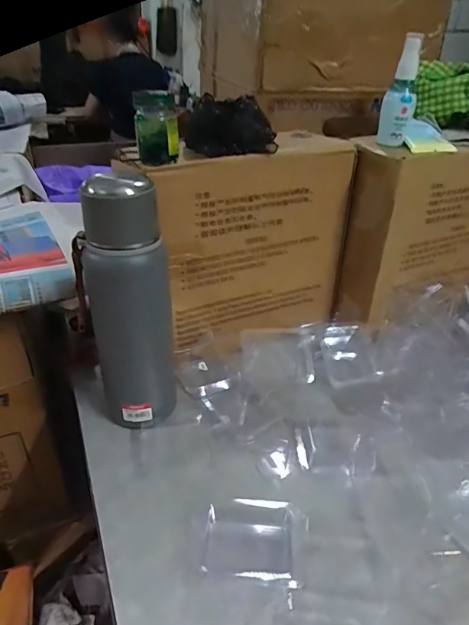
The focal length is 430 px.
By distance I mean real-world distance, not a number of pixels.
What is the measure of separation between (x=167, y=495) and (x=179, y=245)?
26.7 centimetres

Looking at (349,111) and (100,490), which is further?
(349,111)

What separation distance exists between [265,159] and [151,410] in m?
0.32

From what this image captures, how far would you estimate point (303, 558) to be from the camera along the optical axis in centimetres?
37.5

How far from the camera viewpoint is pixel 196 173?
1.544 feet

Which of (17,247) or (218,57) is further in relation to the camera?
(218,57)

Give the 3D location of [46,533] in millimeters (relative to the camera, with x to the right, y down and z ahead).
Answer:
(-323, 381, 743)

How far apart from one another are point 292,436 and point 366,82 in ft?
2.04

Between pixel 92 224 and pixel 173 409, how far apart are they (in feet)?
0.80

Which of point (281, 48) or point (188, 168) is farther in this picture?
point (281, 48)

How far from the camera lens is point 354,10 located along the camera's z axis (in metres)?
0.64

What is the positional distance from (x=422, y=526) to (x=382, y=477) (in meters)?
0.06

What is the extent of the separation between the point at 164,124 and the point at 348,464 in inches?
15.85

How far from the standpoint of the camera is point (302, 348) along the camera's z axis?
0.60m

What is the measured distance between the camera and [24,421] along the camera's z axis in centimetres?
61.2

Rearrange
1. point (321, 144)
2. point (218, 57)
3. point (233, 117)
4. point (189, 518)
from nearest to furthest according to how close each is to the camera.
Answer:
point (189, 518) < point (233, 117) < point (321, 144) < point (218, 57)

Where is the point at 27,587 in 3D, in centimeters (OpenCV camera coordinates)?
(-28.4, 37.8, 59.4)

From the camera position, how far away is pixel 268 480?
43.6cm

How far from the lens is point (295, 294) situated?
623 millimetres

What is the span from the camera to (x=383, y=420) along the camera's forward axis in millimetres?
502

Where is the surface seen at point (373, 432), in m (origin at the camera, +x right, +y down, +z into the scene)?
(0.160, 0.138, 0.497)

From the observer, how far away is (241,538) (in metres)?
0.39

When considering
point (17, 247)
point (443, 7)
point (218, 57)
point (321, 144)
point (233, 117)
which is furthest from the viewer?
point (218, 57)
